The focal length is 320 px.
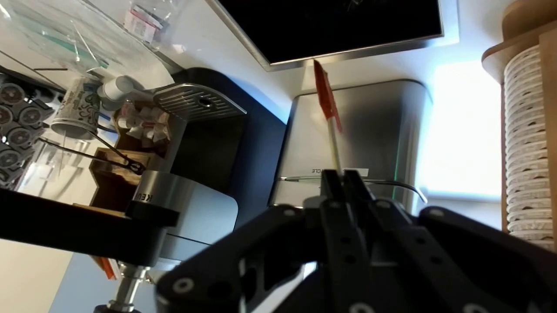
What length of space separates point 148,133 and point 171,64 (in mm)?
268

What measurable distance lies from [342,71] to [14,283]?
141.4 centimetres

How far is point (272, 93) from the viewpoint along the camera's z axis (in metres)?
0.598

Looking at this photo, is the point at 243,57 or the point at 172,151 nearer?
the point at 243,57

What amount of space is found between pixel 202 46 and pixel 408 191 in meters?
0.378

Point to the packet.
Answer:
(323, 89)

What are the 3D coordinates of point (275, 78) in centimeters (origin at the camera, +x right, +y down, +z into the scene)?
(-0.8, -13.6, 54.9)

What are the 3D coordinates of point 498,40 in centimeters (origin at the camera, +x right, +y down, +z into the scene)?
(25.4, -13.7, 37.3)

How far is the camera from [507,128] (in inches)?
13.39

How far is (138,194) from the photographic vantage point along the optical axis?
1.654 ft

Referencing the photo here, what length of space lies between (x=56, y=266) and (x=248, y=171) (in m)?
0.952

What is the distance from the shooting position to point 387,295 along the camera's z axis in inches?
3.25

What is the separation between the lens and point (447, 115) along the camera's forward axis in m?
0.536

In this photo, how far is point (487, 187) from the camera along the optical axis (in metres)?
0.781

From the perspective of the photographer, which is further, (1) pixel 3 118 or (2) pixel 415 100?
(1) pixel 3 118

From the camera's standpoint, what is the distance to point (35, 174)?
1.360m

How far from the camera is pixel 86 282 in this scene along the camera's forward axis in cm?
106.9
